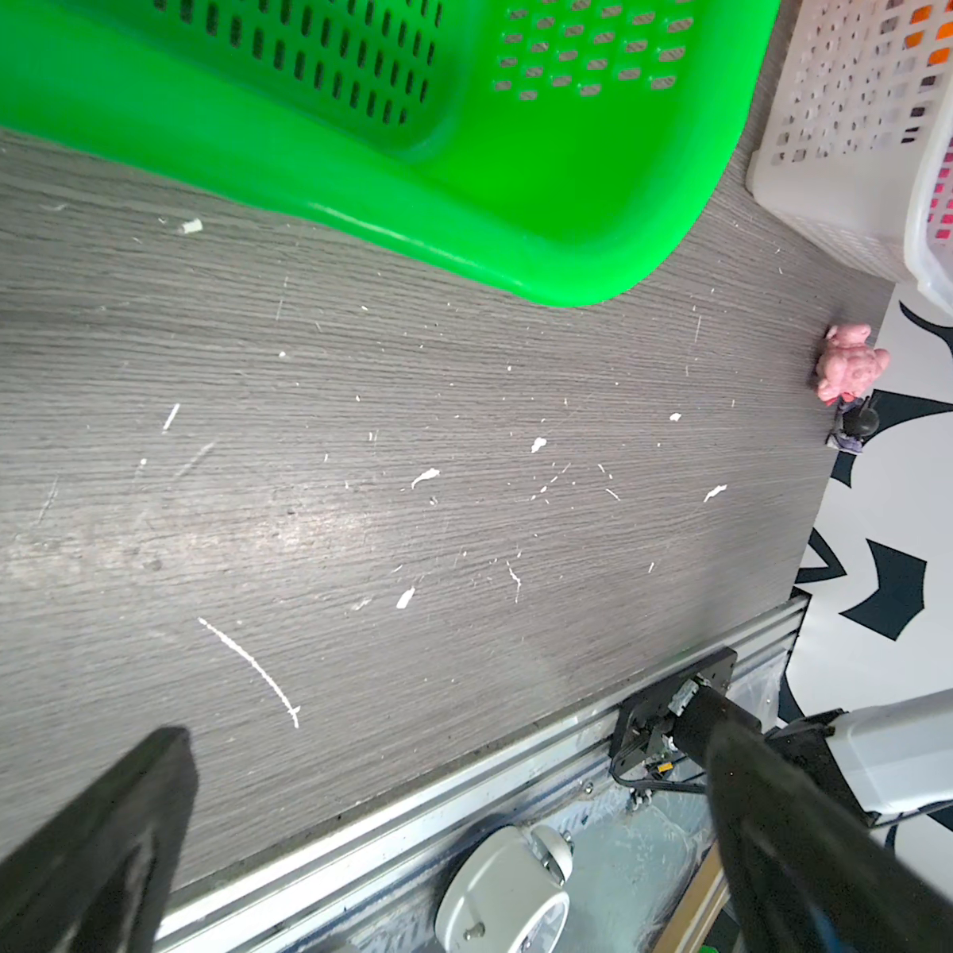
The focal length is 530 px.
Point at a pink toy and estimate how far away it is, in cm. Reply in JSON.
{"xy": [849, 363], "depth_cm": 47.1}
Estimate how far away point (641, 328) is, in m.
0.32
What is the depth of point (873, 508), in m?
0.64
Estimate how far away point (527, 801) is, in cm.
39.8
